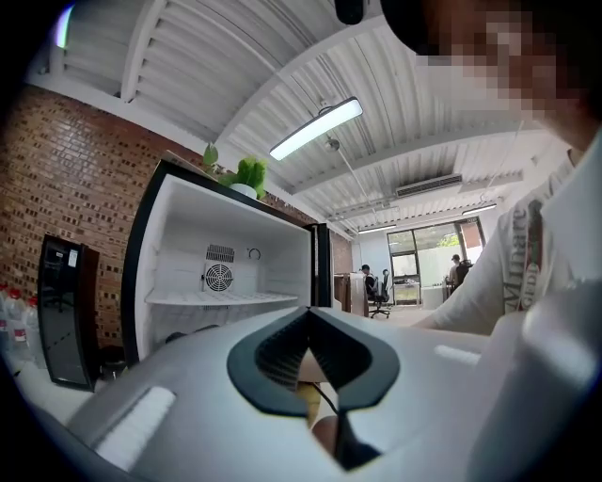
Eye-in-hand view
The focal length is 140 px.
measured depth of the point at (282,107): 4.4 feet.
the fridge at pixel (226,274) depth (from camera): 1.3 feet.
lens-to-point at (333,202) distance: 11.5 feet.
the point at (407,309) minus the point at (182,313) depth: 9.7 feet.
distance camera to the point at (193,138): 4.5 feet.
